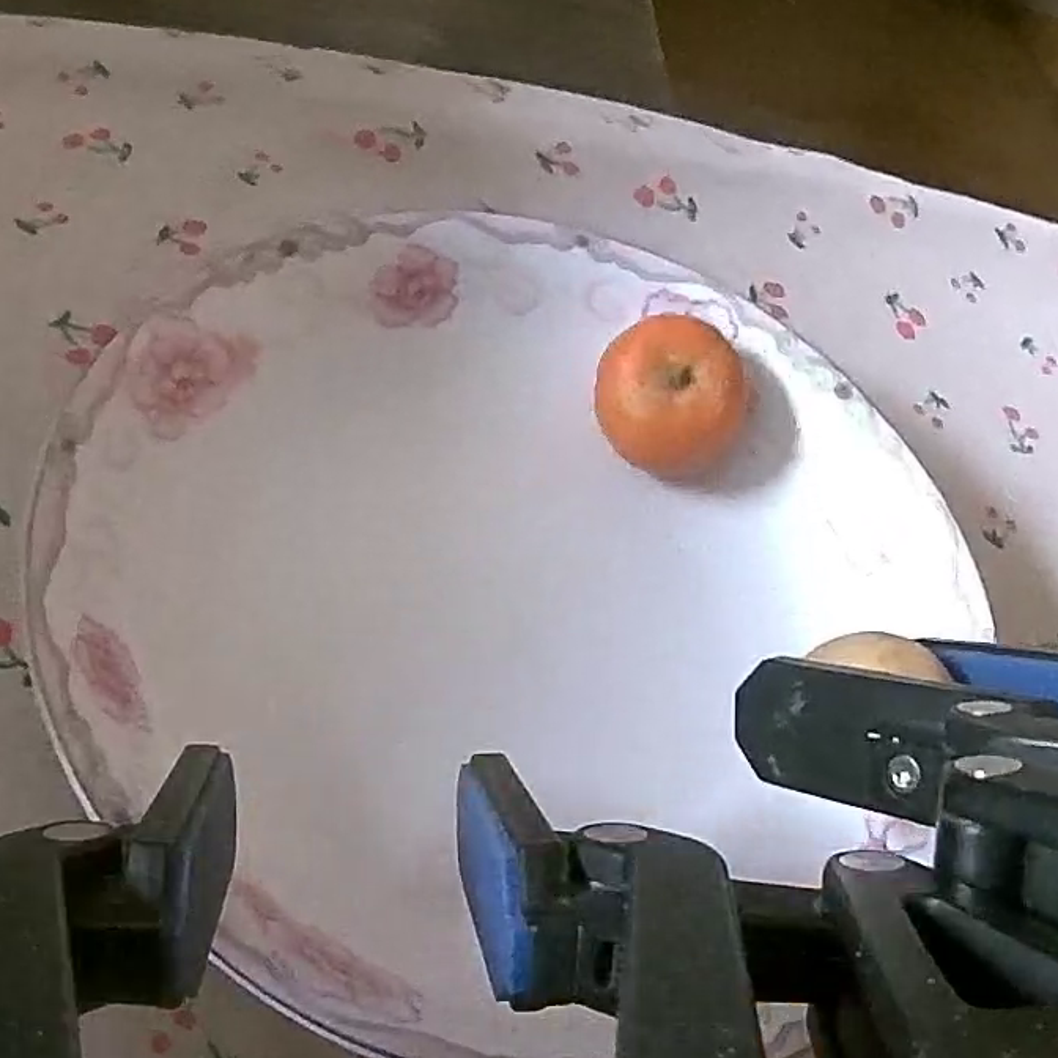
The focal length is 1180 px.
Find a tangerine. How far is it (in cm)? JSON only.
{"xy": [671, 380], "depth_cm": 23.9}
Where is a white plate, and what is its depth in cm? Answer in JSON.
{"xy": [339, 529], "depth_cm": 23.4}
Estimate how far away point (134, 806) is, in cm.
16.9
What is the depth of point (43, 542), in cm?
19.1
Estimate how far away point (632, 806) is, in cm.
21.0
